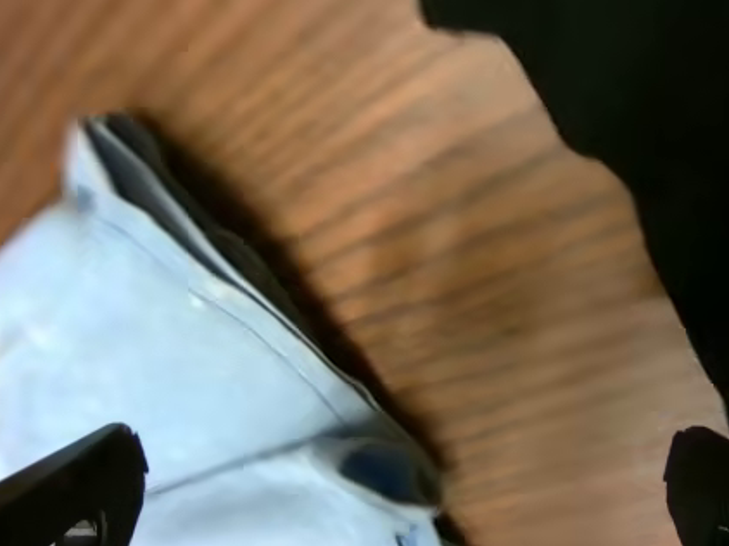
left/right shift for the cloth near 107,327 (cm) = left: 9.2
TCP to the cloth near 107,327 along tool axis (cm) = 7.5
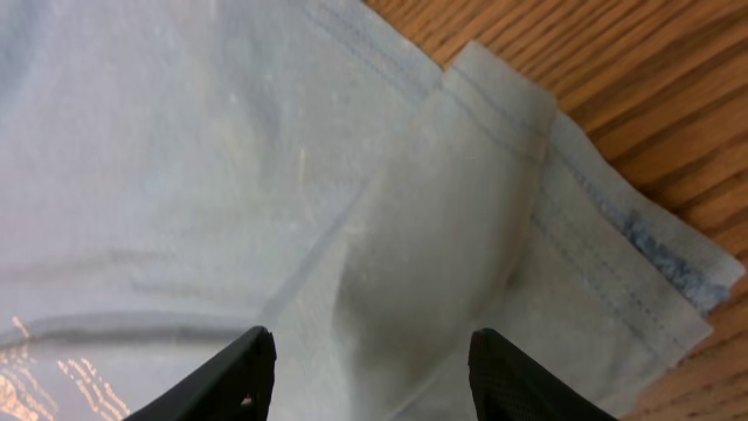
left/right shift for the cloth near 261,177 (cm) = left: 4.5
TCP to the cloth along tool axis (cm) = 7.5
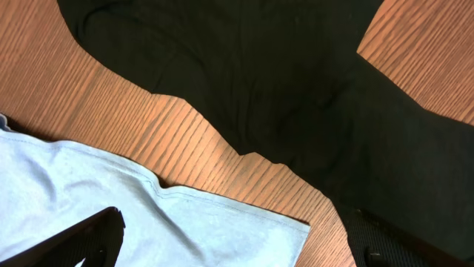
left/right shift for the cloth near 191,228 (cm) = left: 5.3
TCP to the cloth near 191,228 along tool axis (cm) = 14.2
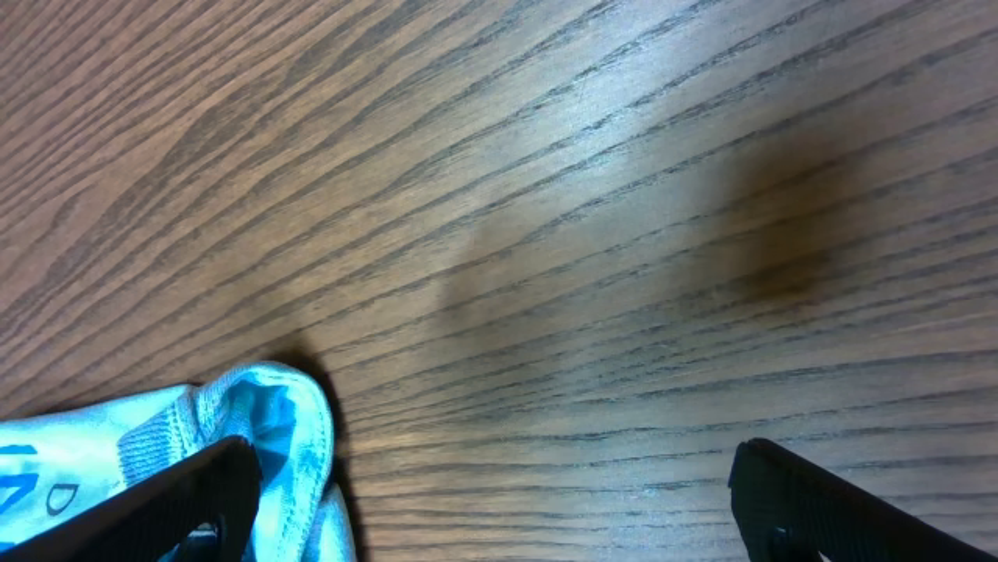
left/right shift for the cloth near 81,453 (cm) = left: 18.0
TCP to the cloth along tool axis (cm) = 9.4
